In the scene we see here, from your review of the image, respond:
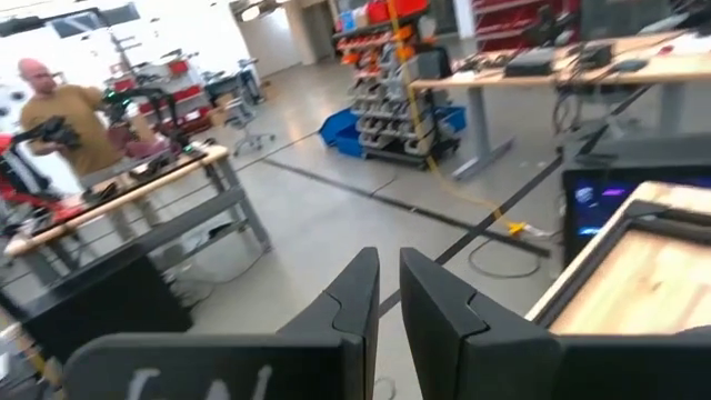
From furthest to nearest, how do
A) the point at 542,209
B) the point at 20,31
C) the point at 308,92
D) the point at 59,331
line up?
the point at 308,92 → the point at 20,31 → the point at 542,209 → the point at 59,331

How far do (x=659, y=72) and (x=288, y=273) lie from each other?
2.190m

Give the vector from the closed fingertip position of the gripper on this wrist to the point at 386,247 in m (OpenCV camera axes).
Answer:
(0.169, 0.264, 2.238)

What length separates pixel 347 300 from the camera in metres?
0.071

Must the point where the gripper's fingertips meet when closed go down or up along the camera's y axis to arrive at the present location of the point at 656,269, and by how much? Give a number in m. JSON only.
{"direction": "down", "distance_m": 0.090}

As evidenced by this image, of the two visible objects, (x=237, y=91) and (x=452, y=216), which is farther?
(x=237, y=91)

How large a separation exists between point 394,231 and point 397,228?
3.6cm

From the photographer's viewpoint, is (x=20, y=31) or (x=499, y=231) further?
(x=20, y=31)

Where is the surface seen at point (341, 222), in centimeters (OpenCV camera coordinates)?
(-13.0, 14.7, 277.4)

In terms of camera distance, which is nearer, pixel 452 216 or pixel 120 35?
pixel 452 216

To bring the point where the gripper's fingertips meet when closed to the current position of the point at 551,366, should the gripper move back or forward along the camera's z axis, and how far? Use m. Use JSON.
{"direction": "back", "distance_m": 0.072}

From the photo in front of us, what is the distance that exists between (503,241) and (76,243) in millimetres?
2523

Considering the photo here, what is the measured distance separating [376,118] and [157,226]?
2106mm

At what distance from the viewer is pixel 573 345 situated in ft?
0.115

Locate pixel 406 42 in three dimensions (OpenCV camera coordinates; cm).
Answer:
(35.7, -121.0, 269.4)

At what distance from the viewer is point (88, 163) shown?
2.304m

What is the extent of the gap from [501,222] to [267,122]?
4201 mm

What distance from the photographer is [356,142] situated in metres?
3.735

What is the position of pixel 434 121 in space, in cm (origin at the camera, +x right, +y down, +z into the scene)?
(66.0, -70.8, 310.6)

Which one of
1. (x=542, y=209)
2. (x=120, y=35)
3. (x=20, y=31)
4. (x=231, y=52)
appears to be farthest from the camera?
(x=231, y=52)

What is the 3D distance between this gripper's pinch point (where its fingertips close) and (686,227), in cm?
78.2

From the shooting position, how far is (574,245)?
4.539 ft

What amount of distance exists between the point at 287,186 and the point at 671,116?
9.777 ft

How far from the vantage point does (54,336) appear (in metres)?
1.732

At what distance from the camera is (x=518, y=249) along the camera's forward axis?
78.20 inches

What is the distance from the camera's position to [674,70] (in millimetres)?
1471

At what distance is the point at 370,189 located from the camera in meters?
3.110
